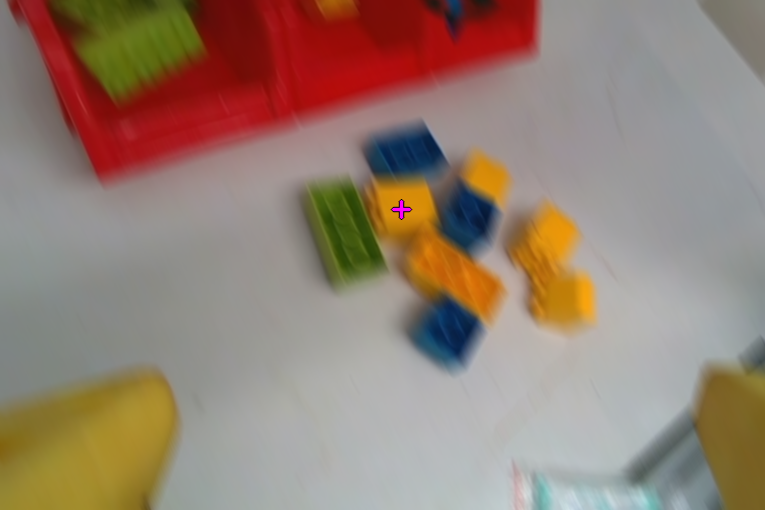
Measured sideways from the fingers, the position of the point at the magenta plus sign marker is 1.9 cm to the left.
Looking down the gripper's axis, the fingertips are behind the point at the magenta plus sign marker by 23.2 cm.
